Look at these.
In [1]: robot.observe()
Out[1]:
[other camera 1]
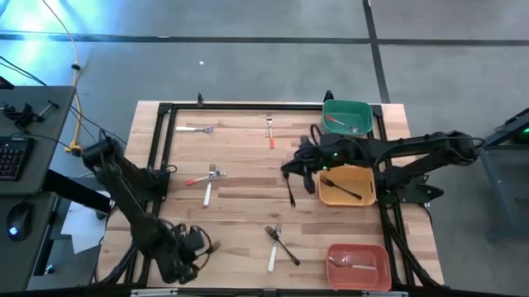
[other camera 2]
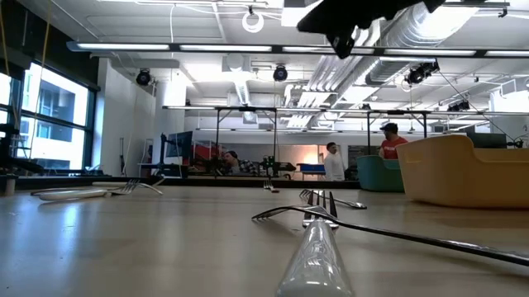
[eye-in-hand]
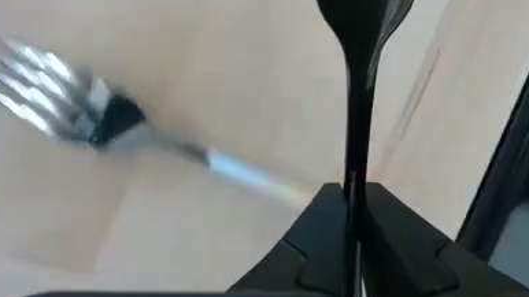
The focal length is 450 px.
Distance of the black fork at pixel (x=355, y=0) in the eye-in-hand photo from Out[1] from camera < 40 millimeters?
No

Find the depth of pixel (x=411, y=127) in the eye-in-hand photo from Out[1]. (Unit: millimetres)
About 187 millimeters from the camera.

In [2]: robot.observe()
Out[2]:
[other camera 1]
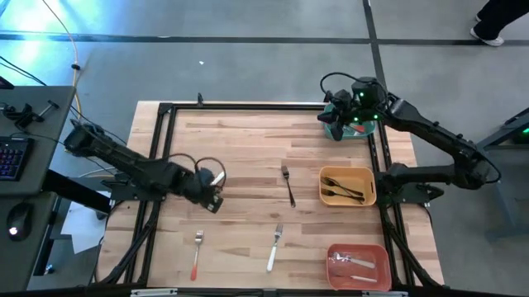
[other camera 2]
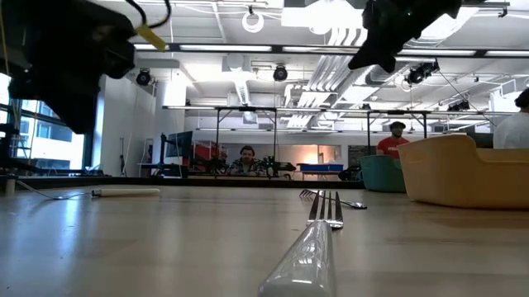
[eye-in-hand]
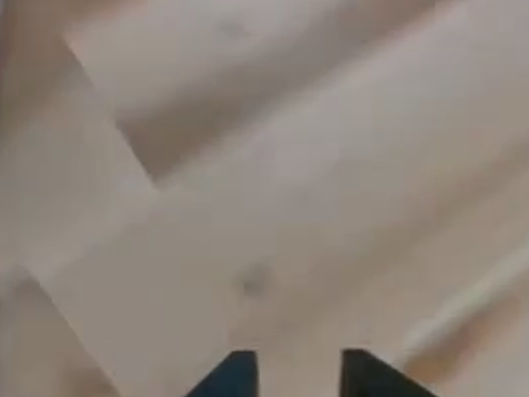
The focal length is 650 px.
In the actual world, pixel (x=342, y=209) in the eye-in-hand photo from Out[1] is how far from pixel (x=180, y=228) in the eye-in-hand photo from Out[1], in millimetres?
Straight line: 102 millimeters.

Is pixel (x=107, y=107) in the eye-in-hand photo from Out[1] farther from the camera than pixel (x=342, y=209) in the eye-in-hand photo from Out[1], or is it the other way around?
Pixel (x=107, y=107) in the eye-in-hand photo from Out[1] is farther.

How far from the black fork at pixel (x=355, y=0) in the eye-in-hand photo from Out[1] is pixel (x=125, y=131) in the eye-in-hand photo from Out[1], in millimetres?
I'd say 102 millimeters.

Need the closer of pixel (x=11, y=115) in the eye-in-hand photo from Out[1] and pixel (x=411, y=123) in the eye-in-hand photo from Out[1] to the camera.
I'd say pixel (x=11, y=115) in the eye-in-hand photo from Out[1].

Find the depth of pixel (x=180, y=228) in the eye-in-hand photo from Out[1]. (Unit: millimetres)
Somewhere near 177 millimeters.

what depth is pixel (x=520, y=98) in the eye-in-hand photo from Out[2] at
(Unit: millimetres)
I'd say 217 millimeters.

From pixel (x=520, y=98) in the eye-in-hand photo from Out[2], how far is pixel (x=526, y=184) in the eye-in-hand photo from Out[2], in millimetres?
I get 28 millimeters.

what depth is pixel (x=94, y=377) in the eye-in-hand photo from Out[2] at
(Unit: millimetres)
It's about 174 millimeters away.

